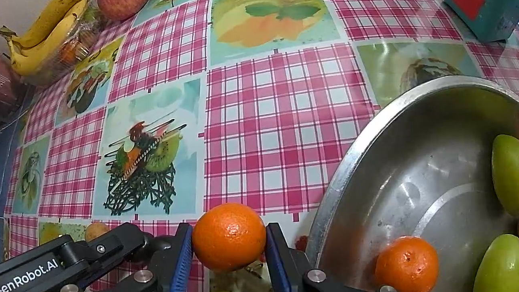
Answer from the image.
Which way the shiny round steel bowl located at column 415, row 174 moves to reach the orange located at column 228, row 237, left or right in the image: left.
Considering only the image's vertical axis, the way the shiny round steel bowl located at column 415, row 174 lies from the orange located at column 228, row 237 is up.
